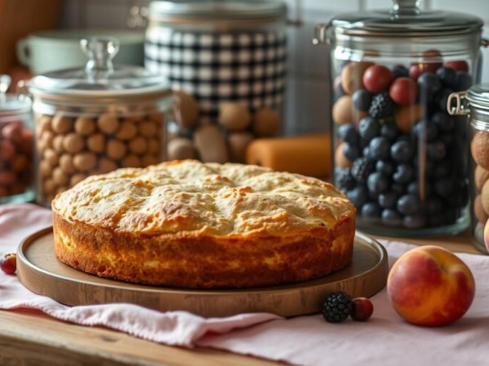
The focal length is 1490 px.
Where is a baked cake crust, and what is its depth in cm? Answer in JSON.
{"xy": [203, 226], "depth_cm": 125.6}
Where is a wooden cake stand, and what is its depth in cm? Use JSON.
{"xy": [197, 301], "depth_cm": 123.3}
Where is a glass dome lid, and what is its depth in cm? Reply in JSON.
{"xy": [400, 16], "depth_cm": 147.7}
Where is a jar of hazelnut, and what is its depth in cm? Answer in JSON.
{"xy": [96, 119], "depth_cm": 156.0}
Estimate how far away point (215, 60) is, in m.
1.732
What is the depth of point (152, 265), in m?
1.260
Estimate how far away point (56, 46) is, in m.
1.821
